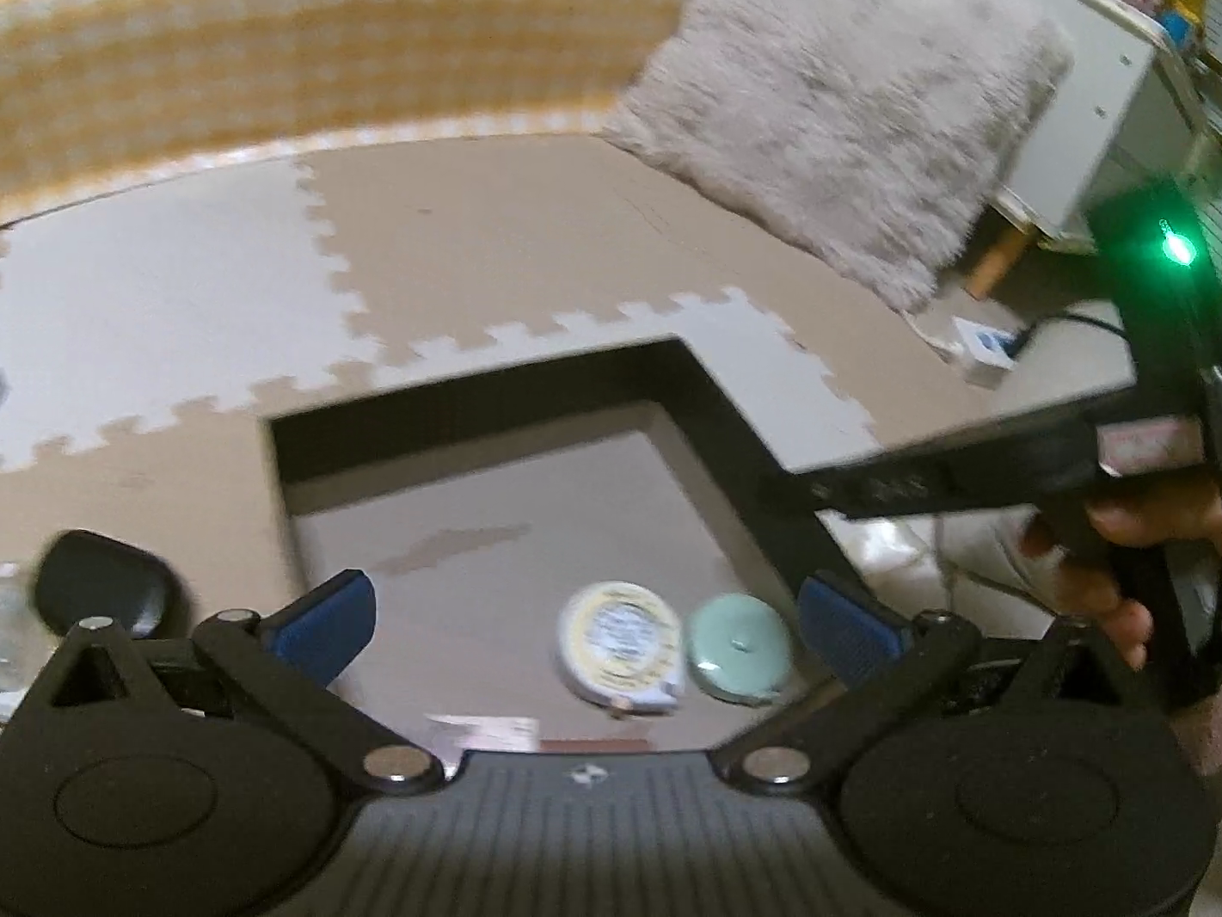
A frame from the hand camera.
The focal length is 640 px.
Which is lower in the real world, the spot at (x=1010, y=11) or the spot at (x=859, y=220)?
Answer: The spot at (x=859, y=220)
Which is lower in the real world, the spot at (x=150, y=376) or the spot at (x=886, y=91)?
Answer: The spot at (x=150, y=376)
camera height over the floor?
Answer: 259 mm
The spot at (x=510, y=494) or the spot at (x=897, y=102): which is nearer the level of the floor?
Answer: The spot at (x=510, y=494)
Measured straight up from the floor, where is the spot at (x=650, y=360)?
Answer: 56 mm
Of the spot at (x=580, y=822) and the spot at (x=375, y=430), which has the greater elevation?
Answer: The spot at (x=580, y=822)
